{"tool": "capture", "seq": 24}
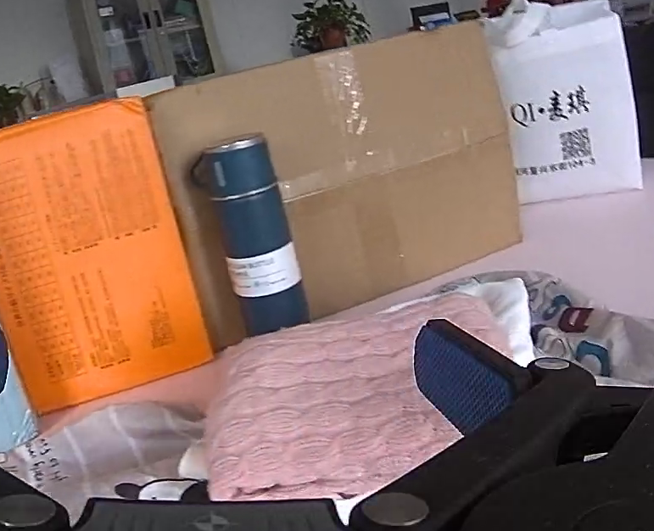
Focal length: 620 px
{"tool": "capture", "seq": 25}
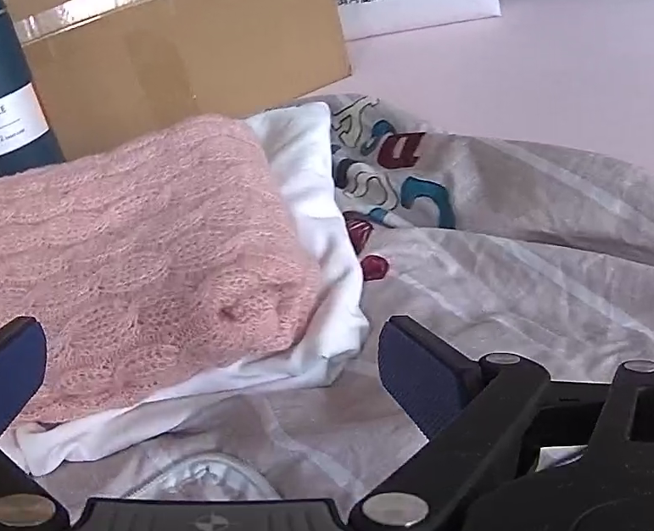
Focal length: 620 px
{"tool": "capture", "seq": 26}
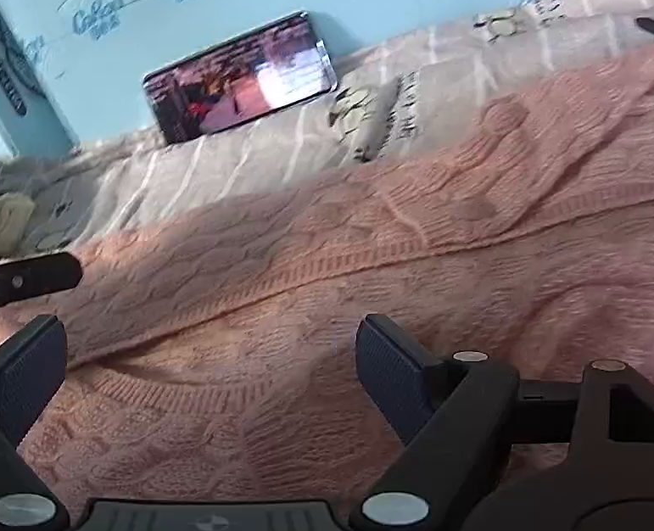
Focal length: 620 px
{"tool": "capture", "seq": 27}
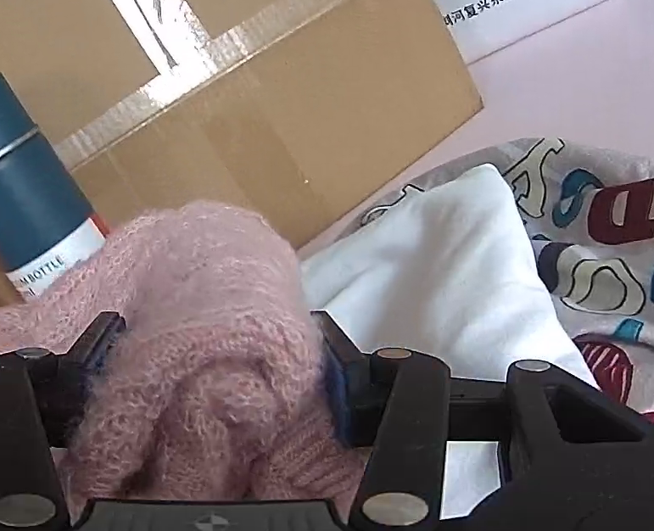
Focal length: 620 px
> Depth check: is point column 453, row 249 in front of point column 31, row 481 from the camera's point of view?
no
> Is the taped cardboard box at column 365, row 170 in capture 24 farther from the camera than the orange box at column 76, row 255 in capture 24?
yes
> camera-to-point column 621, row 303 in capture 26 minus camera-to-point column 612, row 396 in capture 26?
~105 mm
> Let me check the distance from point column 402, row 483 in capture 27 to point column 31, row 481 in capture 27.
~41 mm
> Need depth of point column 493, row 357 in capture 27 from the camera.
~175 mm
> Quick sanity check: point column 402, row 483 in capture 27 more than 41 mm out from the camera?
yes
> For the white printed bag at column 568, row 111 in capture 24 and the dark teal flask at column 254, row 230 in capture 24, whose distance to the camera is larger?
the white printed bag
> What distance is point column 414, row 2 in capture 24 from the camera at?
~5076 mm
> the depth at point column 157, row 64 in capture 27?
~396 mm
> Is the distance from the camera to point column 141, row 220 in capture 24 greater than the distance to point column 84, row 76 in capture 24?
no
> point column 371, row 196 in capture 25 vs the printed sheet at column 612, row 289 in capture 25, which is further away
point column 371, row 196 in capture 25
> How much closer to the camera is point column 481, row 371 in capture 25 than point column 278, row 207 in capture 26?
237 mm
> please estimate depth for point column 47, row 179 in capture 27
~314 mm
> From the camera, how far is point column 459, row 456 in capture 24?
~75 mm
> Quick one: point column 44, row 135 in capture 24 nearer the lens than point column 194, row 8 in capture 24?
yes
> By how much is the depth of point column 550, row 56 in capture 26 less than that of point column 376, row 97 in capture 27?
105 mm
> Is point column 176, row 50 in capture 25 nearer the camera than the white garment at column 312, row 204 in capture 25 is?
no
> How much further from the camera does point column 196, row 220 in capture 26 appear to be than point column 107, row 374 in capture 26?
~96 mm
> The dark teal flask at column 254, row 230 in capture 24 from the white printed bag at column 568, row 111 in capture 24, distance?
~492 mm
